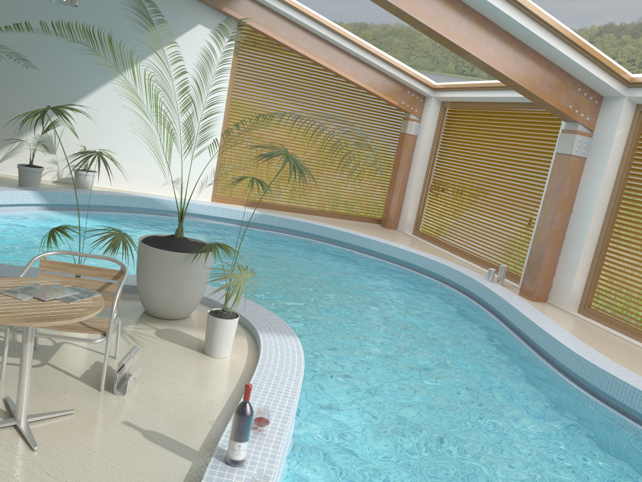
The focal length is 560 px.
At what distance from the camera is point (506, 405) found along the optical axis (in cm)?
508

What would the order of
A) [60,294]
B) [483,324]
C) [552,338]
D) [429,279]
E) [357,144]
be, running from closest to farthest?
[60,294] < [357,144] < [552,338] < [483,324] < [429,279]

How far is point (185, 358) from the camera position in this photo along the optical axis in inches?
165

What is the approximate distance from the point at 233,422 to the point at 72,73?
9410 mm

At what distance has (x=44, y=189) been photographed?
923 cm

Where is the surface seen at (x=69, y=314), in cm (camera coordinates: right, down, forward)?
(-125, 36, 276)

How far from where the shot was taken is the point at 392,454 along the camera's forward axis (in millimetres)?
3901

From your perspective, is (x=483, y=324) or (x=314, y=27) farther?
(x=314, y=27)

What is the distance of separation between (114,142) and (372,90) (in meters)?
5.39

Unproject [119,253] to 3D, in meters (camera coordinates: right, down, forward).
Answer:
(-2.75, 0.17, 7.59)

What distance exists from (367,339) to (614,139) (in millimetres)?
4521

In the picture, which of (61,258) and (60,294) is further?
(61,258)

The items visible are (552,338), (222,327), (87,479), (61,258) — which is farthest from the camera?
(61,258)

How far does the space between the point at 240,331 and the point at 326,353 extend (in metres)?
0.99

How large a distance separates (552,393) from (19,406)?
4733mm

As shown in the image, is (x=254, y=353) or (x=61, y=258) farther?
(x=61, y=258)

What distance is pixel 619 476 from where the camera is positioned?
4.18m

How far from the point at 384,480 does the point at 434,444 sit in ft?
2.34

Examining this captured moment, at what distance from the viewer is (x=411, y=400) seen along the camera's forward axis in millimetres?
4793

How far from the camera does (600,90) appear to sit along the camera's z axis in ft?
25.0

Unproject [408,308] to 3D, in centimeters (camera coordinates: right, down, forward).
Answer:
(120, 92, 760)

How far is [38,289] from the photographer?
9.80 ft

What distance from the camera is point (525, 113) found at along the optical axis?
32.7ft
